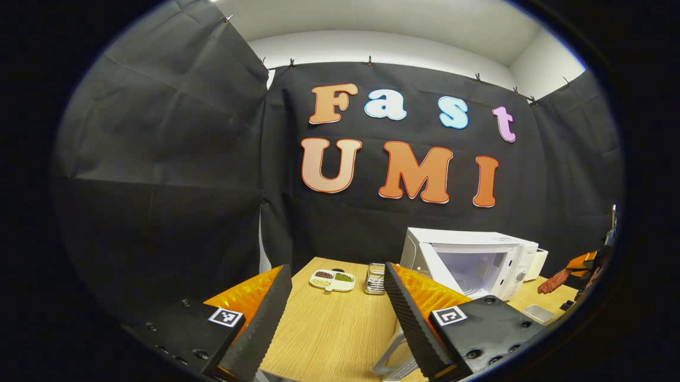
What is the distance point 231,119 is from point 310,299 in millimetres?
927

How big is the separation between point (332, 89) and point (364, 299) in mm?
1194

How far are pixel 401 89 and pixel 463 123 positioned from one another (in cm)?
42.2

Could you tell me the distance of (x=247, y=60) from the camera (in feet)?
2.61

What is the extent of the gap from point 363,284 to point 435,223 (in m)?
0.50

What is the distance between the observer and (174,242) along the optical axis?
1.507 ft

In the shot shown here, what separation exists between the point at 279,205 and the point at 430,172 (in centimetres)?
84.9

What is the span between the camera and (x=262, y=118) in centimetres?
104.5

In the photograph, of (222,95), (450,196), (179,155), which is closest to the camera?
(179,155)

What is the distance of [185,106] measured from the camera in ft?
1.58

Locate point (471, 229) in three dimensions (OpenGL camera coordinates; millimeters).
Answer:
(702, -235, -838)

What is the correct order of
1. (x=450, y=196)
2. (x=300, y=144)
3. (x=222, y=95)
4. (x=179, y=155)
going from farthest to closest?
1. (x=300, y=144)
2. (x=450, y=196)
3. (x=222, y=95)
4. (x=179, y=155)

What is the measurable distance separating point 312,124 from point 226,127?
1.525 feet

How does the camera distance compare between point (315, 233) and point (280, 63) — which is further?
point (280, 63)

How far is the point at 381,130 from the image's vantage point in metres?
0.94

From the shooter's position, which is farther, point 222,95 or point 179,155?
point 222,95

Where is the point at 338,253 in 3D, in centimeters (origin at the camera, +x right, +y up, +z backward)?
(-0.6, -37.6, -96.5)

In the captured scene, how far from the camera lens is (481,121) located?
84.5 cm

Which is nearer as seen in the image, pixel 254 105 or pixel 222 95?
pixel 222 95

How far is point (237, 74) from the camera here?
2.444ft

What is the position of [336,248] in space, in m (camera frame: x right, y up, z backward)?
(-0.019, -0.345, -0.966)

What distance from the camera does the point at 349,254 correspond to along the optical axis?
3.129 ft

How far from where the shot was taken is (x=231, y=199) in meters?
0.79
